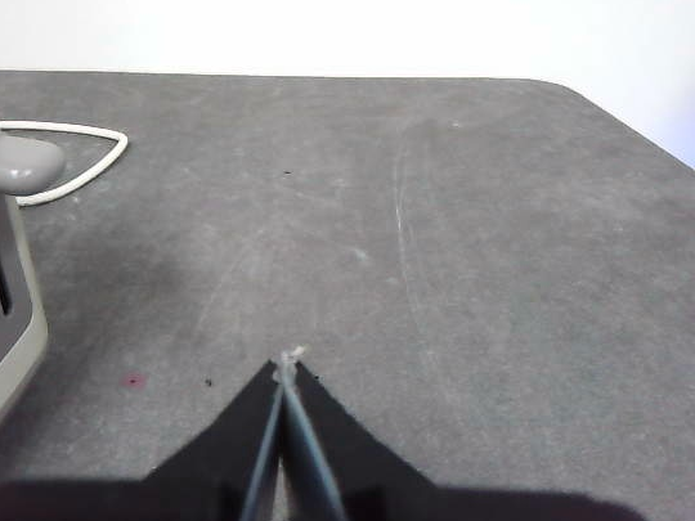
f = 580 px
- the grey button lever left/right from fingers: 9.5 centimeters left
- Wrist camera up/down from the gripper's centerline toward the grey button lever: up
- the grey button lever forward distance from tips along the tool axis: 8.2 centimeters
